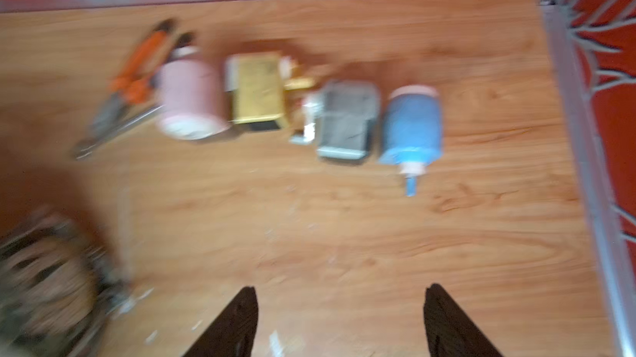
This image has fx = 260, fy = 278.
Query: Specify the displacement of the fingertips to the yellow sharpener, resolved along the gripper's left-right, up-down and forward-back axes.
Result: 9.7 cm left; 3.2 cm up; 23.5 cm forward.
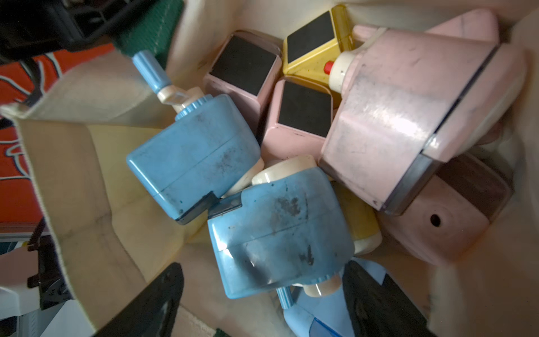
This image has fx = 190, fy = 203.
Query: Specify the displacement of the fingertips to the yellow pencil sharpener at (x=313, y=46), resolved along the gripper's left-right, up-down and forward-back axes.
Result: 3.8 cm right; 10.0 cm up; 11.2 cm forward.
